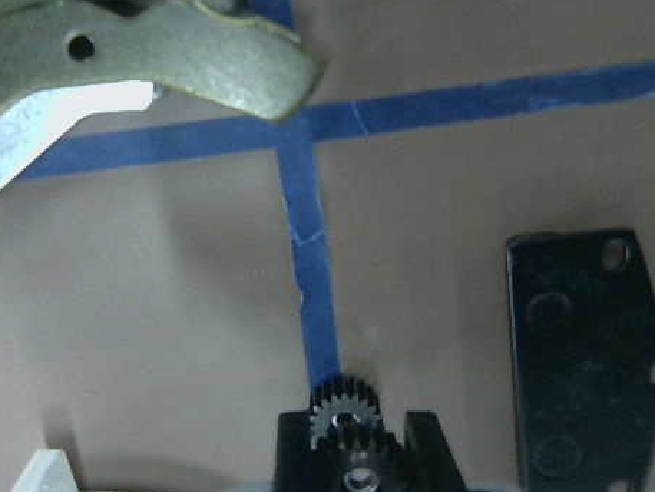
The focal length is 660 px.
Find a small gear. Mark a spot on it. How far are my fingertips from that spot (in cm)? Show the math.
Where the fingertips would meet: pixel (356, 453), depth ≈ 16.0 cm
Small gear: pixel (366, 485), depth ≈ 13.1 cm
Ahead = object depth − fingertip depth = 13.1 − 16.0 = -2.9 cm
Right of the fingertips ≈ 0.0 cm
Down from the fingertips ≈ -0.4 cm
Distance = √(ahead² + right² + down²) = √((-2.9)² + 0.0² + (-0.4)²) = 2.9 cm
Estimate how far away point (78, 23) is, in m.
0.158
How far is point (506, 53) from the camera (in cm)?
17.7
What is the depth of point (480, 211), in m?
0.187
